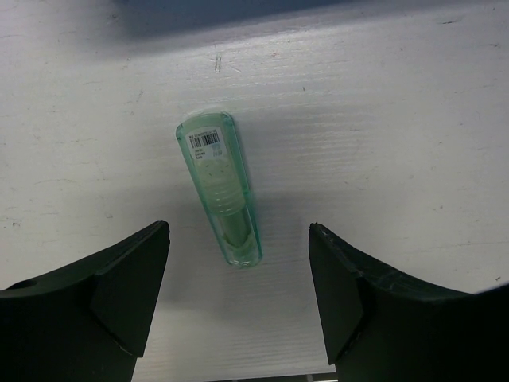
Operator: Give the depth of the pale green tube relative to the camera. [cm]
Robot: About 15.2 cm
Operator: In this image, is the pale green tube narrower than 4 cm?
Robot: Yes
